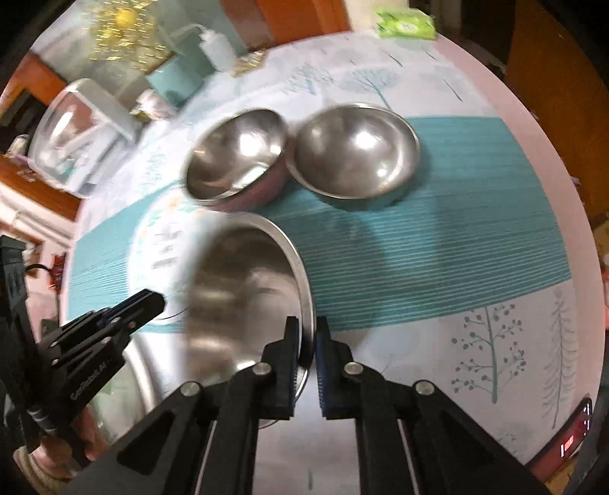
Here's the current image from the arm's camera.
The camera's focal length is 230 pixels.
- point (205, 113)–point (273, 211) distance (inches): 12.0
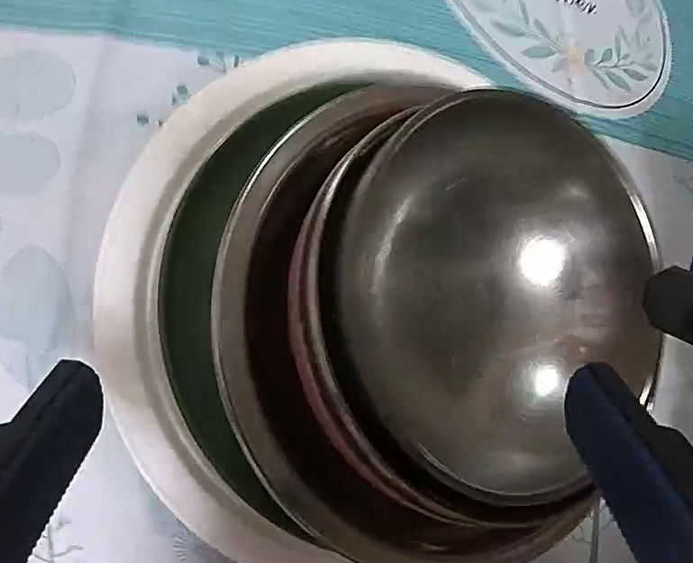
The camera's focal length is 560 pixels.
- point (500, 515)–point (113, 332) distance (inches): 5.6
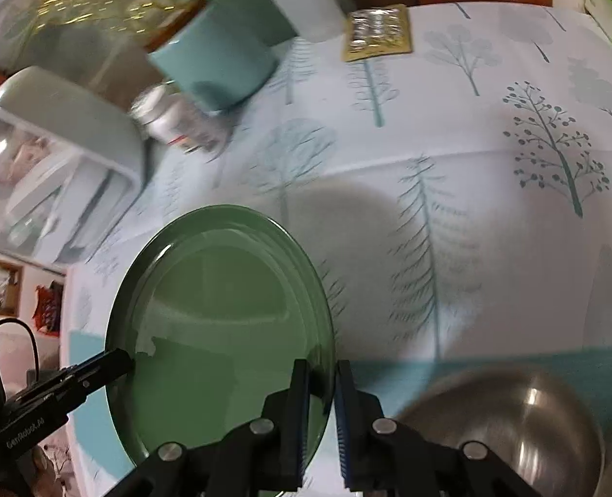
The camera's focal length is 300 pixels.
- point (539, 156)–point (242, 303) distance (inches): 8.9
